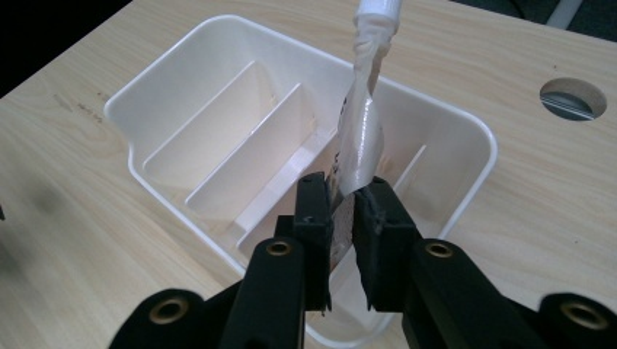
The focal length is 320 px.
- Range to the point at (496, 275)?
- 21.6 centimeters
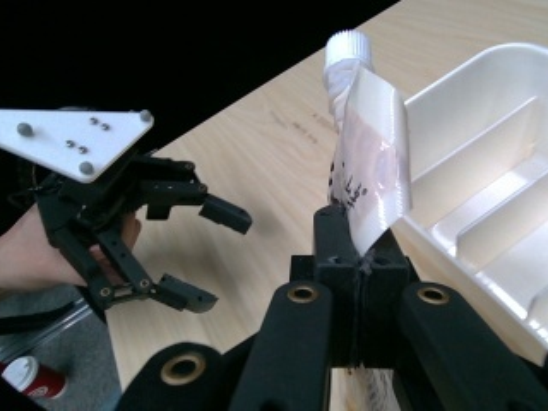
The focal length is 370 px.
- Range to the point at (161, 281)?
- 24.8 centimeters
